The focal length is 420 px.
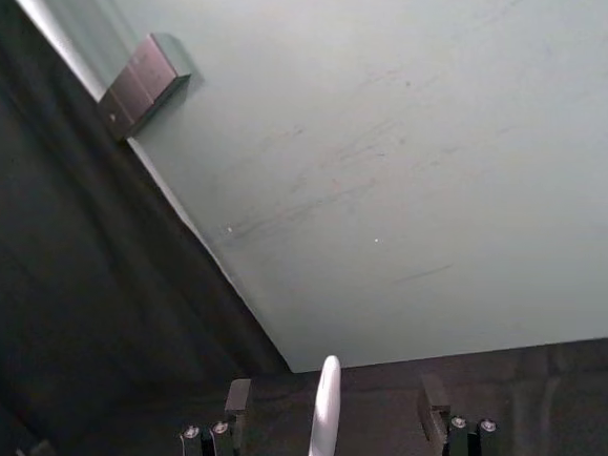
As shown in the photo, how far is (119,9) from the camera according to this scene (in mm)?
786

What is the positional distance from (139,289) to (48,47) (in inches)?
21.33

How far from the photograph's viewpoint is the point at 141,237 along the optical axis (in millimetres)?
919

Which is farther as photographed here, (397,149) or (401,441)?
(397,149)

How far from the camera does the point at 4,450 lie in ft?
2.438

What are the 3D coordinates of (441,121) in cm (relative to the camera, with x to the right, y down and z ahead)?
(20.0, -15.5, 60.1)

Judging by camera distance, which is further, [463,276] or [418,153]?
[463,276]

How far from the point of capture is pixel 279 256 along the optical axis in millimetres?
884

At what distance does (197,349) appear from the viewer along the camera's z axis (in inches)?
37.68

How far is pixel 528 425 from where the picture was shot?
295mm

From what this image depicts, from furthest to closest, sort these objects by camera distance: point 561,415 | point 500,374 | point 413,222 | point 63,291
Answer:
point 63,291
point 413,222
point 500,374
point 561,415

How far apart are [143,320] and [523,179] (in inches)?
31.33

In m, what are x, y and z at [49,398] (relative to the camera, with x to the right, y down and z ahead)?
(-0.501, 0.337, 0.804)

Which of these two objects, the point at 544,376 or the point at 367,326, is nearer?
the point at 544,376

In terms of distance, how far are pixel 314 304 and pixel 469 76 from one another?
542 mm

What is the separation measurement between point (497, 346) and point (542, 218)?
26.2 cm

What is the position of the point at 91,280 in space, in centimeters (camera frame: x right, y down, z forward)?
(-45.0, 11.1, 87.5)

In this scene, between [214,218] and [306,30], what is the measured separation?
17.73 inches

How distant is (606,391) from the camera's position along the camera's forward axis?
28.2cm

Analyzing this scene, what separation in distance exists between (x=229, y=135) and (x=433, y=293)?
483mm

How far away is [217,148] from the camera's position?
83.0cm

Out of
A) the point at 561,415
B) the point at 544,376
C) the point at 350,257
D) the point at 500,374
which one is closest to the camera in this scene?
the point at 561,415

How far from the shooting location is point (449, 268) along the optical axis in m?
0.701
